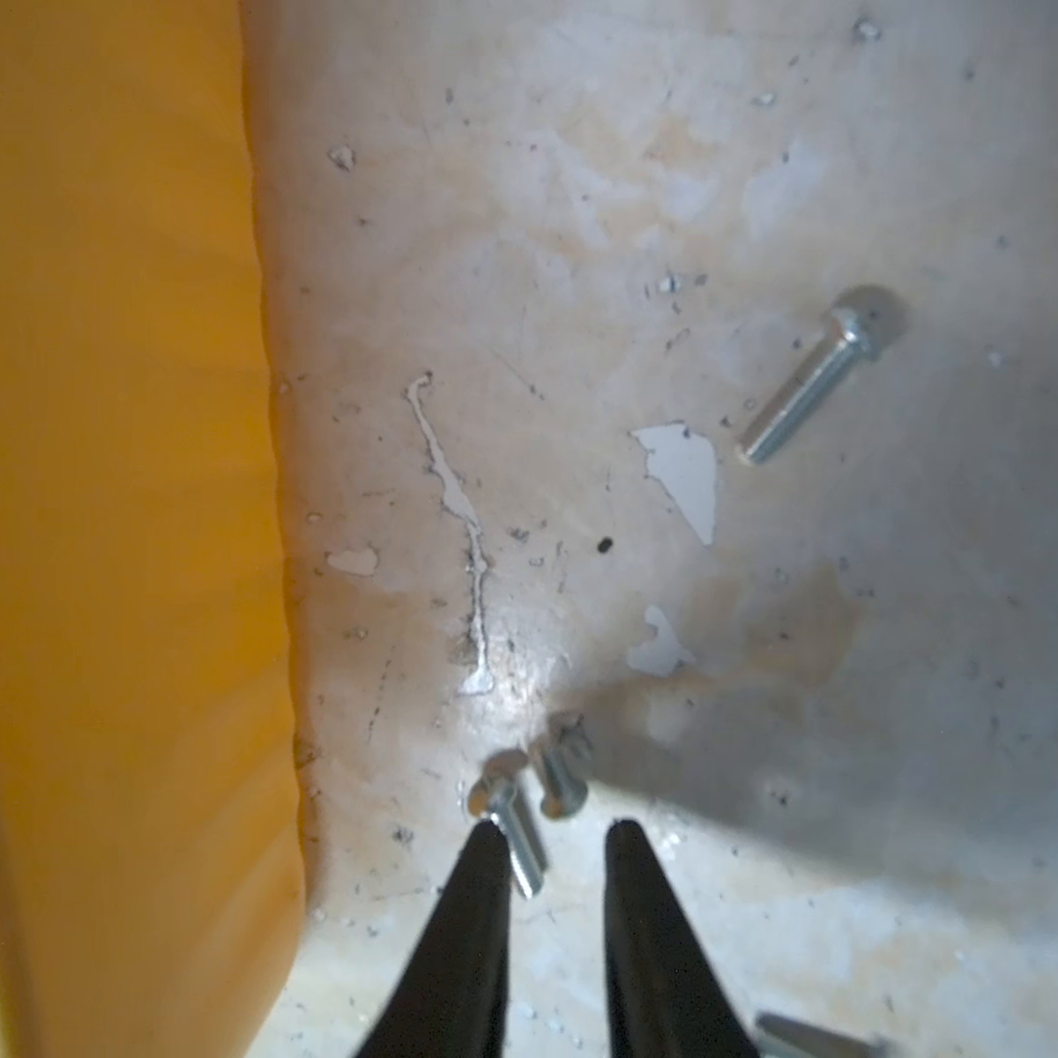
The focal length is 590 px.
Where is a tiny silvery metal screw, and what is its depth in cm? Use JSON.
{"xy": [492, 799], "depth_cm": 11.3}
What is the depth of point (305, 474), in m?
0.11
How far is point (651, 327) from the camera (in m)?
0.09
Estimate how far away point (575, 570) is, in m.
0.10
